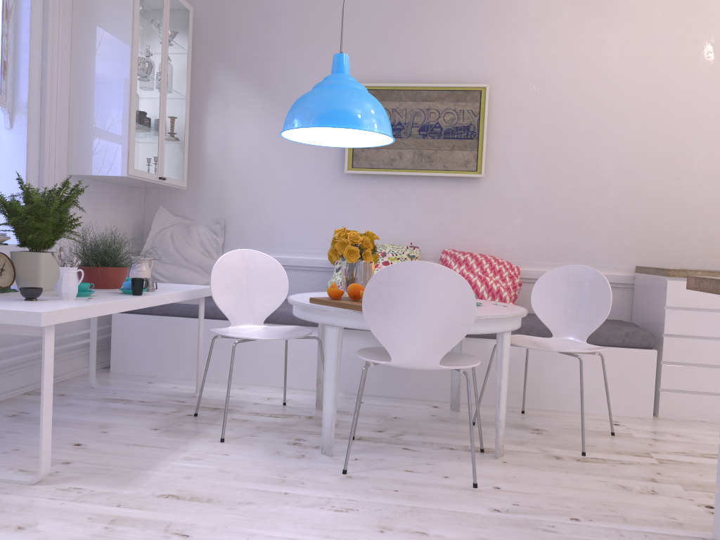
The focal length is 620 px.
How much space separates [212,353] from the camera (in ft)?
12.7

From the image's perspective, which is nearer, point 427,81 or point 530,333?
point 530,333

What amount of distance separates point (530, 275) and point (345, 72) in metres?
2.02

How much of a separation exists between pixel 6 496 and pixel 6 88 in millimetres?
2341

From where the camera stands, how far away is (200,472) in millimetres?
2364

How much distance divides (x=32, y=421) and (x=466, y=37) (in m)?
3.52

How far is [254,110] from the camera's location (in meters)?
4.56

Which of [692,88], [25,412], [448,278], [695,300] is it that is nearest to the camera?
[448,278]

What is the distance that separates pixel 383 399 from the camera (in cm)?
363

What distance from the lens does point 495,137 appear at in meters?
4.30

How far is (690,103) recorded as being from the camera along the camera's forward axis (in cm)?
409

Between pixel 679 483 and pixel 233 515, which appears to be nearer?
pixel 233 515

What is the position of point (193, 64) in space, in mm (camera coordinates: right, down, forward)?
(-1232, -1524, 4621)

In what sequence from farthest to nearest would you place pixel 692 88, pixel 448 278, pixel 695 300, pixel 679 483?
pixel 692 88
pixel 695 300
pixel 679 483
pixel 448 278

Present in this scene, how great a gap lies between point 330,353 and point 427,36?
8.86 ft

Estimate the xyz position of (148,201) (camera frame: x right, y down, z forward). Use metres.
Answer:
(-1.60, -0.52, 4.71)

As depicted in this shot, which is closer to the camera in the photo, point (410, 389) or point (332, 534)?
point (332, 534)

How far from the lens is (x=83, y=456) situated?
8.13ft

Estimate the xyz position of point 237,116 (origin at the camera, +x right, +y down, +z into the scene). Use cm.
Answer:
(-90, -113, 458)

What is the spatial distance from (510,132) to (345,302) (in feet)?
7.59

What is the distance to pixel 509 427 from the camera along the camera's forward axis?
3.19m

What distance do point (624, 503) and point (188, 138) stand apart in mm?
3614

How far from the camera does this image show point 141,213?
184 inches
